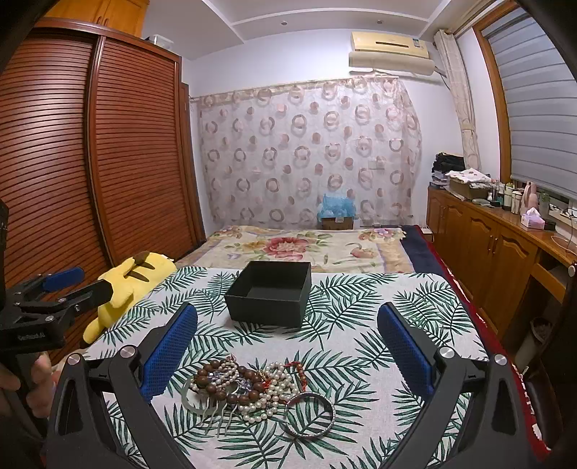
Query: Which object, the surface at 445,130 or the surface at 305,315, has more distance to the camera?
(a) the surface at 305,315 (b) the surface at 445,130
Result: b
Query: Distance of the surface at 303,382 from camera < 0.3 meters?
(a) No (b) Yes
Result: b
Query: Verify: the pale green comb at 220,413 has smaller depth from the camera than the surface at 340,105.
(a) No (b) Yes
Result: b
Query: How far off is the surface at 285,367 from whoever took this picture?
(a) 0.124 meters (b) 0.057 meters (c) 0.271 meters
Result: c
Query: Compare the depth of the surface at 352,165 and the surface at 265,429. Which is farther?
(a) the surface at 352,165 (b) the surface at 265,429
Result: a
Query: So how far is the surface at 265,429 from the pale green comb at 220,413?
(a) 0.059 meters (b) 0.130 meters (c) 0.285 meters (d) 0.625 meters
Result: a
